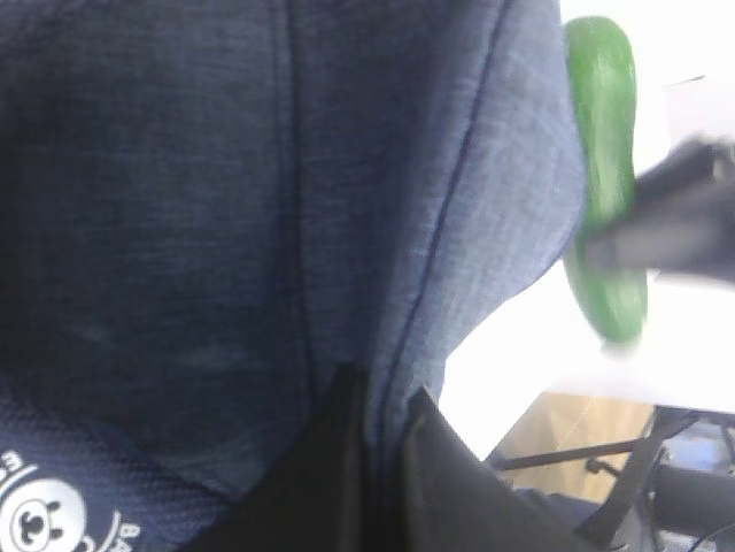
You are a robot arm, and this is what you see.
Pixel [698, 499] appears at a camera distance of 62.9 centimetres.
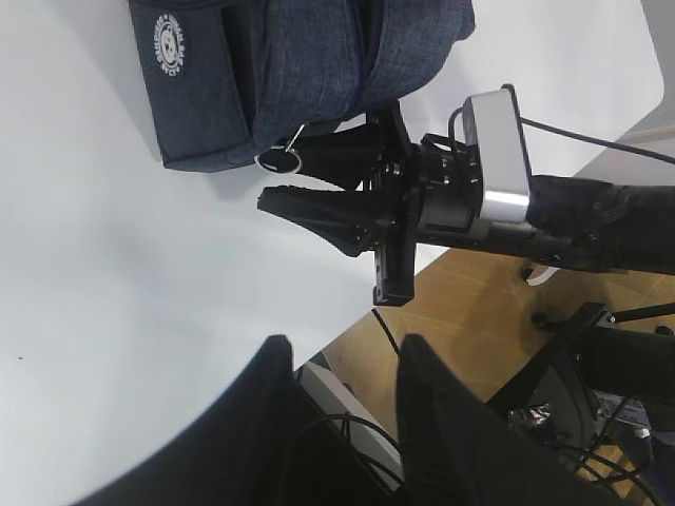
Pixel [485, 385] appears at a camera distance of 161.3 centimetres.
